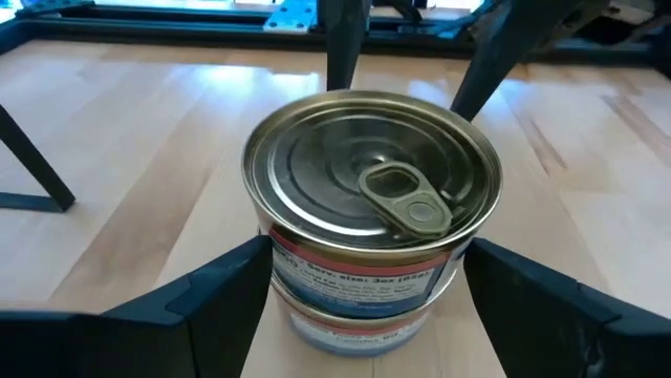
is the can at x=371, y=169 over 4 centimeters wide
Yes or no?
Yes.
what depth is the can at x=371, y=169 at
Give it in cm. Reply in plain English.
The z-distance from the camera to the can at x=371, y=169 is 10.8 centimeters.
